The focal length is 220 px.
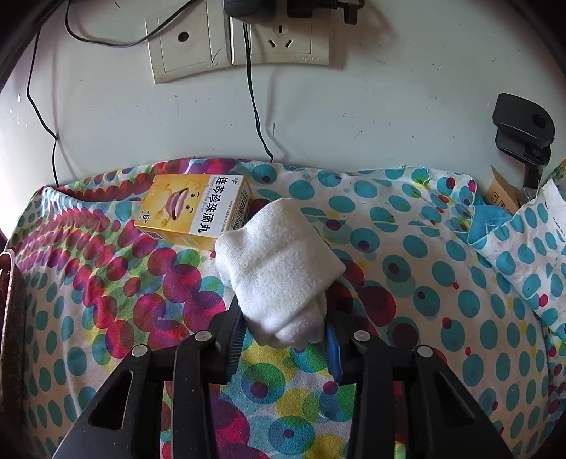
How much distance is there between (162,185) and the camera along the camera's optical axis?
0.155 m

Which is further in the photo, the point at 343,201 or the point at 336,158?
the point at 336,158

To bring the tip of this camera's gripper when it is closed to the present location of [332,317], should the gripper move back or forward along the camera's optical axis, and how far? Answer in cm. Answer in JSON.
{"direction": "back", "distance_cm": 3.8}

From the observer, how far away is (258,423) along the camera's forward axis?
0.277 feet

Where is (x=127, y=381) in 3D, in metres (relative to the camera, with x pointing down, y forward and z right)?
(0.050, 0.049, -0.054)

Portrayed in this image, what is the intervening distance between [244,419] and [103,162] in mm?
346

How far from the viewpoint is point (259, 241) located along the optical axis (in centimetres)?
9.8

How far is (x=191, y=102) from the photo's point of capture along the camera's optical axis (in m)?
0.173

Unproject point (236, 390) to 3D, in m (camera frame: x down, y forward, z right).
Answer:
(0.084, 0.097, -0.026)

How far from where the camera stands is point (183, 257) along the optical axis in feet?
0.514

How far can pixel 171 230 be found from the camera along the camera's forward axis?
0.138m

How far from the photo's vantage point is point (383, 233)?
0.168 metres

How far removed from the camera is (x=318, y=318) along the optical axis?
0.088 meters

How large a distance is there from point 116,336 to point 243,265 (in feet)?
0.390

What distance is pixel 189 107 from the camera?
17.6 cm

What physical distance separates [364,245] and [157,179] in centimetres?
18.0

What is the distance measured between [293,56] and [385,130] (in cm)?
11.6

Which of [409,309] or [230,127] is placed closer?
[409,309]

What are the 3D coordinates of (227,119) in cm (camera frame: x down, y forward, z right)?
(-12.1, 18.9, -5.6)

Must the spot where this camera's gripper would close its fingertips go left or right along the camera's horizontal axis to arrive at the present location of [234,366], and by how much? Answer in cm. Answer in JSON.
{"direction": "left", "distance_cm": 2.0}

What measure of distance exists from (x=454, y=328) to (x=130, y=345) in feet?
0.741

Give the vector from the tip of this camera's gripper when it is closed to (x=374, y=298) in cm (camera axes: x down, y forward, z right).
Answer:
(0.2, 0.2, 5.9)

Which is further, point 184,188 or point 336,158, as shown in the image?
point 336,158

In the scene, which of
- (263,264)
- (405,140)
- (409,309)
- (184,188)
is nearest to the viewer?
(263,264)

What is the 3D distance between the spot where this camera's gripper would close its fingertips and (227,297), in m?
0.038

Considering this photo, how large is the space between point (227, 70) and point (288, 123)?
0.081m

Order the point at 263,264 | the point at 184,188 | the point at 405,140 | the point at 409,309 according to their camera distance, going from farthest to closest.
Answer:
1. the point at 405,140
2. the point at 184,188
3. the point at 409,309
4. the point at 263,264
